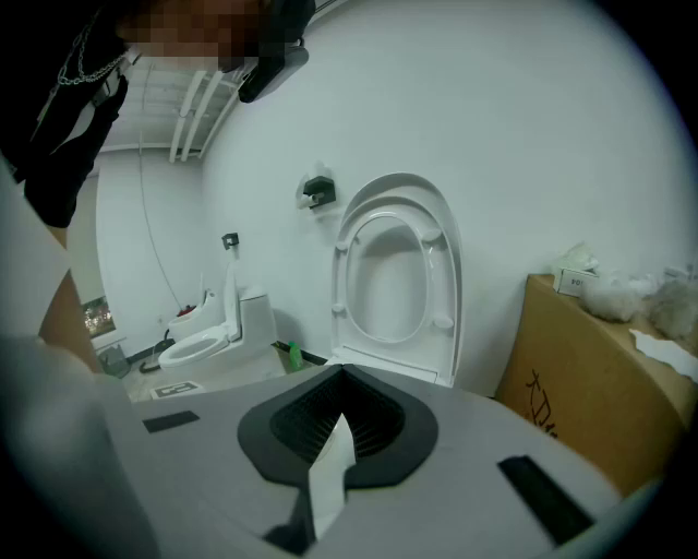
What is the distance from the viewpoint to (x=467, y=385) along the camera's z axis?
23.66 inches

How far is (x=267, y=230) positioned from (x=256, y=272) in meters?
0.414

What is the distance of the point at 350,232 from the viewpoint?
484 mm

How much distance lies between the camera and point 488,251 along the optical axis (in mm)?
469

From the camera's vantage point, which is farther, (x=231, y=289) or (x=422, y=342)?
(x=231, y=289)

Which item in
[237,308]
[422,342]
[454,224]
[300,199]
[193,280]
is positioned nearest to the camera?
[454,224]

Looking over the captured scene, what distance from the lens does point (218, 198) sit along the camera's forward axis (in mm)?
1527

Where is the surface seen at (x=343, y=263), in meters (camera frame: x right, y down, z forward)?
(-0.007, -0.068, 0.518)

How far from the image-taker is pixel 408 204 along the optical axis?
37.0 cm

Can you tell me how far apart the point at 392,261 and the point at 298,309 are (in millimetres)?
818

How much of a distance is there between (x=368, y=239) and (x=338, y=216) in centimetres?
33.1

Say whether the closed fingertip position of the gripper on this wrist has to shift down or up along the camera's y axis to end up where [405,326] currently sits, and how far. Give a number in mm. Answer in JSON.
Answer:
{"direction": "down", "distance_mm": 71}

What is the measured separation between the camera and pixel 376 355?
1.561ft

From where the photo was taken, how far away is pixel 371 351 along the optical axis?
0.489 meters

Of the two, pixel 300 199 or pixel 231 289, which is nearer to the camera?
pixel 300 199

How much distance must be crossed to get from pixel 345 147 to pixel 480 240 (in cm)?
70.9

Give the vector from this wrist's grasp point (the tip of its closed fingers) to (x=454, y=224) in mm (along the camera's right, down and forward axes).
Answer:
(261, -195, 223)

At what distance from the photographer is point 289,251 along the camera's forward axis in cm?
102.3

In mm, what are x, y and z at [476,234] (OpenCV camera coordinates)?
(464, -181, 479)

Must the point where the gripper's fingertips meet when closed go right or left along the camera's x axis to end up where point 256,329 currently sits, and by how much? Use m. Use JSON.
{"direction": "left", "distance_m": 0.524}

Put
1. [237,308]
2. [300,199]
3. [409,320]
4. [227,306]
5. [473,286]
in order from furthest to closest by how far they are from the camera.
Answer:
[227,306], [237,308], [300,199], [473,286], [409,320]

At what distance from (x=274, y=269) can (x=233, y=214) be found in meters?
0.835

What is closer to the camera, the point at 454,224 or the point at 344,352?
the point at 454,224

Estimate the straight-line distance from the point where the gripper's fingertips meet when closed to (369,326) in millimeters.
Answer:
428

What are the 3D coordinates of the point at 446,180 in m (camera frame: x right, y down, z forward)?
(0.368, -0.379, 0.482)

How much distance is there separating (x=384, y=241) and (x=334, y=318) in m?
0.304

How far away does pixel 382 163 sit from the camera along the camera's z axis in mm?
585
